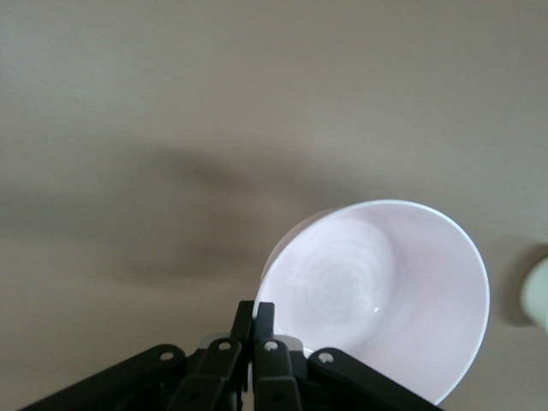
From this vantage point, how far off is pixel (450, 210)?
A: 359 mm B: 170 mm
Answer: A
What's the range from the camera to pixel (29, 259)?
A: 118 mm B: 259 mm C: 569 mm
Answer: B
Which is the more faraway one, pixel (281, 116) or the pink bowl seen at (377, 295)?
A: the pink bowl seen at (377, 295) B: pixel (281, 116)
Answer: B
